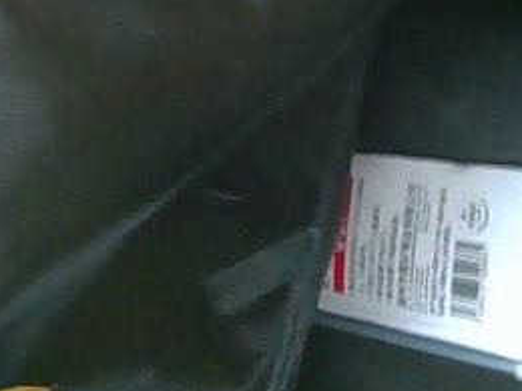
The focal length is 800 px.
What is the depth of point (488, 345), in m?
0.317
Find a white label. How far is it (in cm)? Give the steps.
Location: (440, 249)
Edges: (425, 337), (442, 163)
Apparent size = √((442 - 425)² + (337 - 163)²) = 175 px
Physical size ≈ 7.4 cm
Depth = focal length × physical size / apparent size = 800 × 7.4 / 175 = 33.8 cm
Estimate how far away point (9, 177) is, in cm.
16.4
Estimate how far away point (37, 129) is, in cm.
17.0
